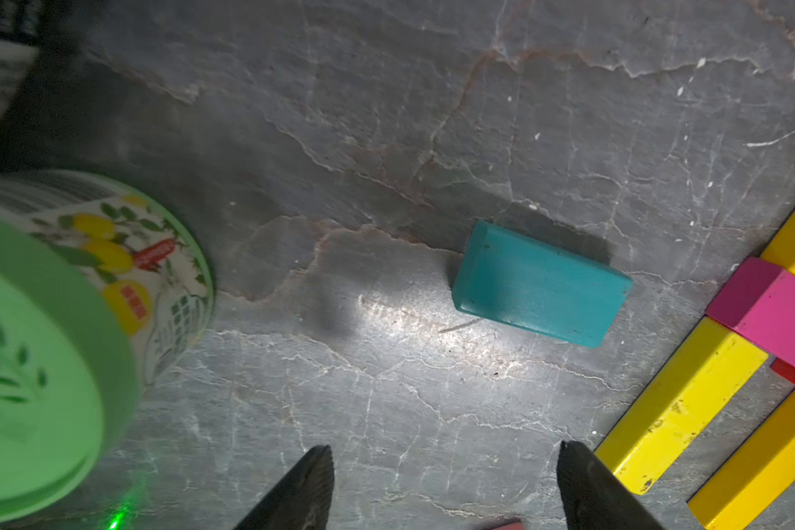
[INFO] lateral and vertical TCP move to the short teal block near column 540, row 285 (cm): right: 3.3, then up: 3.5
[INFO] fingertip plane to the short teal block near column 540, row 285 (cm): 4.1
